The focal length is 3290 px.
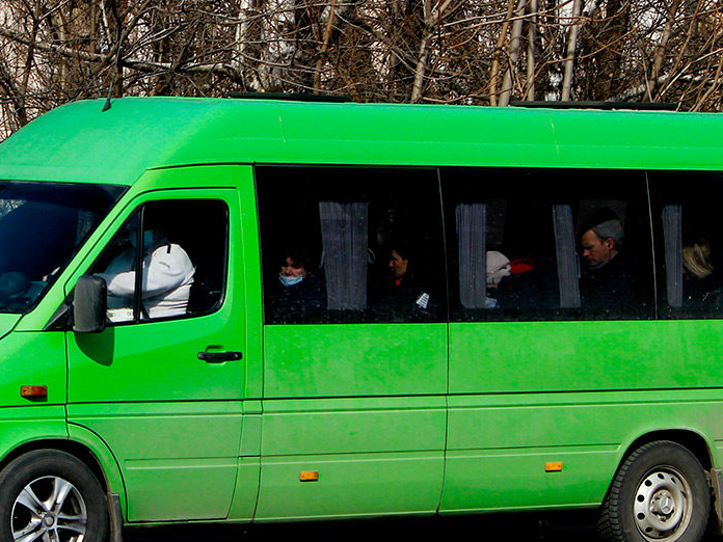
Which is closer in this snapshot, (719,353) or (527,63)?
(719,353)

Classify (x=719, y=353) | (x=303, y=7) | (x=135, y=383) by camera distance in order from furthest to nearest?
(x=303, y=7) → (x=719, y=353) → (x=135, y=383)

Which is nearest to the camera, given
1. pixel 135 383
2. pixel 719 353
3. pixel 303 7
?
pixel 135 383

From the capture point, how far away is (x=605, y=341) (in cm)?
1876

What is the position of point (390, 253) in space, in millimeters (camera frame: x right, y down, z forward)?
(155, -93, 17849)

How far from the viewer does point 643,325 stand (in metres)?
19.0

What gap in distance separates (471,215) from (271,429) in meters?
2.14

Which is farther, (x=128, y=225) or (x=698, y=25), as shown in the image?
(x=698, y=25)

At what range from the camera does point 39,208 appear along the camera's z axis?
16.8 metres

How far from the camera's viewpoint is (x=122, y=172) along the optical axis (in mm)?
16716

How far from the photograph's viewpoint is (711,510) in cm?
1966

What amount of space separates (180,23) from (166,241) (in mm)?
11599

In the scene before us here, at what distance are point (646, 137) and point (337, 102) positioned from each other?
2.15 m

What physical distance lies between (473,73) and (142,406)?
49.6ft

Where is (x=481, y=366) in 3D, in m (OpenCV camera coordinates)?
(0.66, 0.52, 18.08)

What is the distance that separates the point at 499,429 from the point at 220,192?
229 cm

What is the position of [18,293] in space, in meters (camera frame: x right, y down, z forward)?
(-1.69, 0.11, 16.18)

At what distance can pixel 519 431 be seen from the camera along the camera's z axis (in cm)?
1828

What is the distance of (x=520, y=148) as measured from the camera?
18753 mm

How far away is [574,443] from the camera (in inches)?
733

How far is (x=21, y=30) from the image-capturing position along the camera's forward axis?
1100 inches

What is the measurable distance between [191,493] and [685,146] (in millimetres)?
4502
